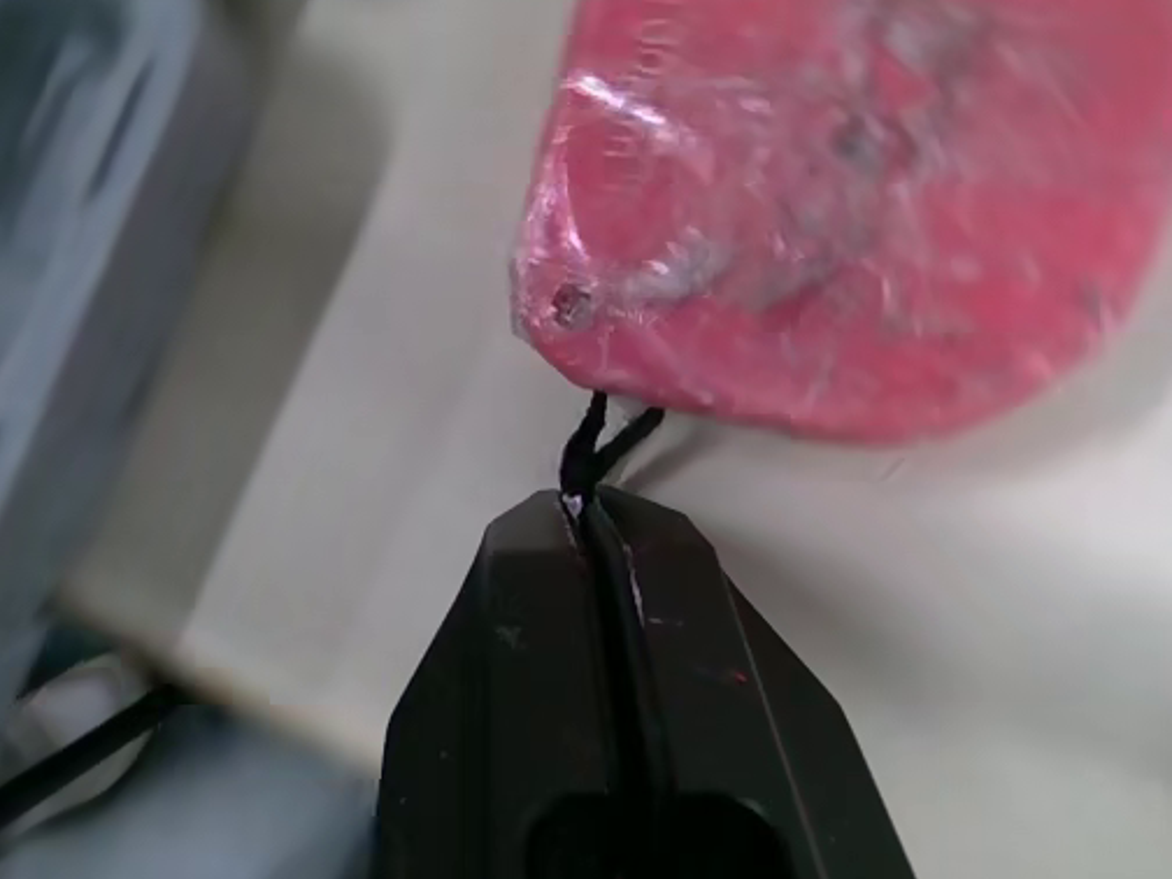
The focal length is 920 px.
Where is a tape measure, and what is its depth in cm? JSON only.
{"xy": [868, 168], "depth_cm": 8.1}
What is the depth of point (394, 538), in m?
0.105
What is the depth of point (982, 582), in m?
0.092
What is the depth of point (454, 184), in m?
0.105
